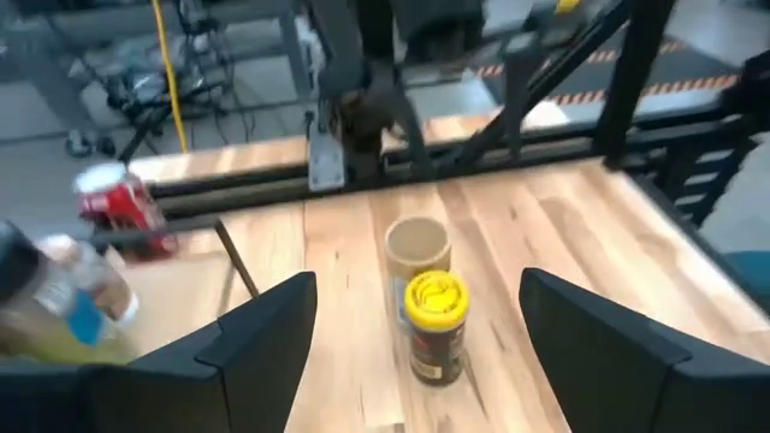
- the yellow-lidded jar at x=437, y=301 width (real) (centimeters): 4.0
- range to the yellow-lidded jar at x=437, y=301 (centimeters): 29.0
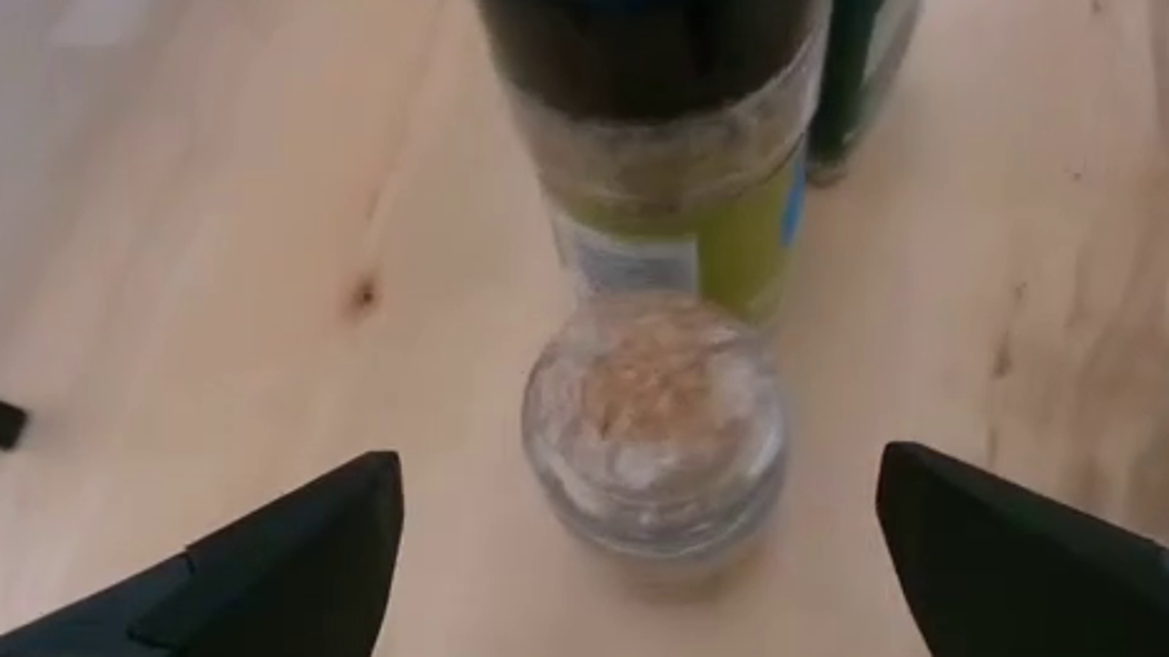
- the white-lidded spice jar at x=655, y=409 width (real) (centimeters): 3.7
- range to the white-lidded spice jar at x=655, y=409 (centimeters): 10.8
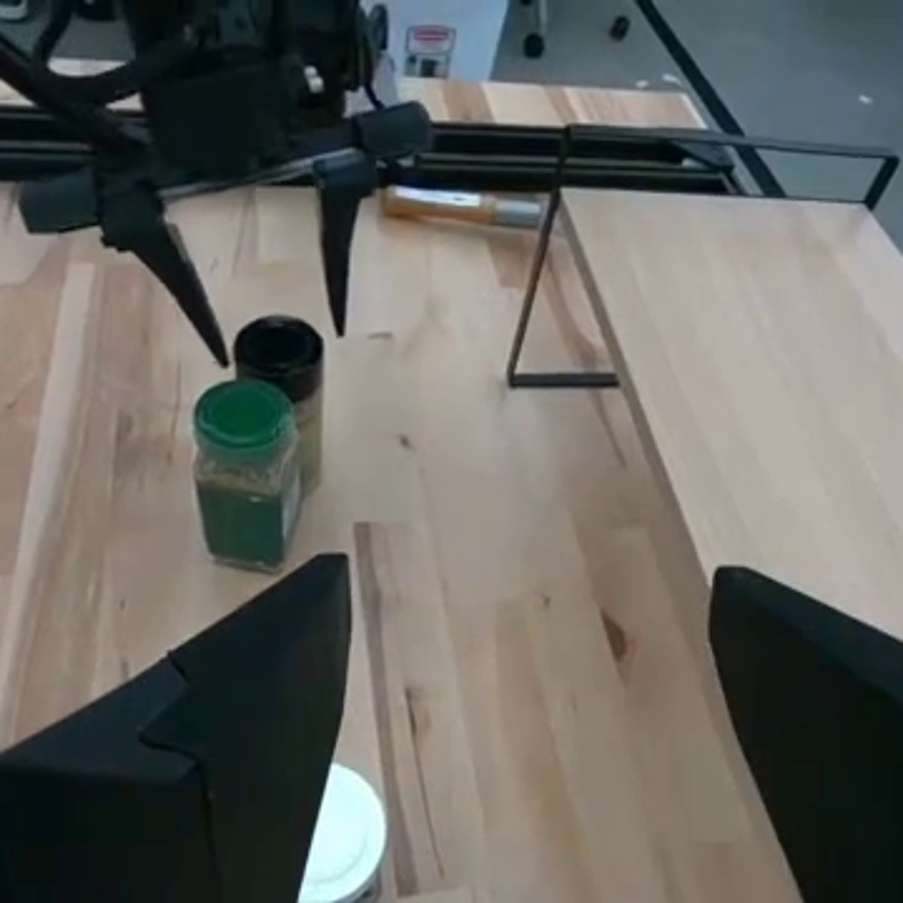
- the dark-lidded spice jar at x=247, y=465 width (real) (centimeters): 4.7
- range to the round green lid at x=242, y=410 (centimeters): 37.3
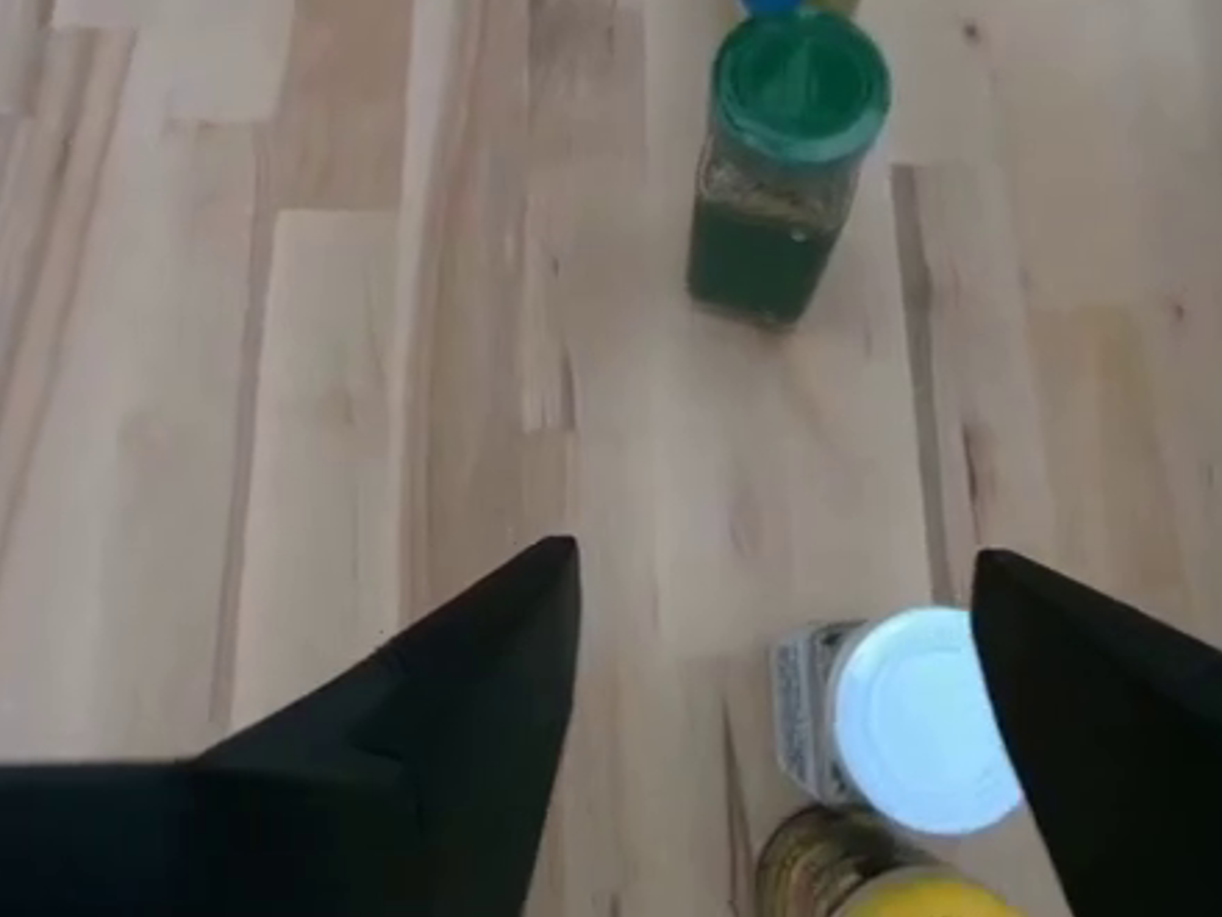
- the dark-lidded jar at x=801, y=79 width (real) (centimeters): 3.9
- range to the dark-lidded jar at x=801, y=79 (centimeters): 22.1
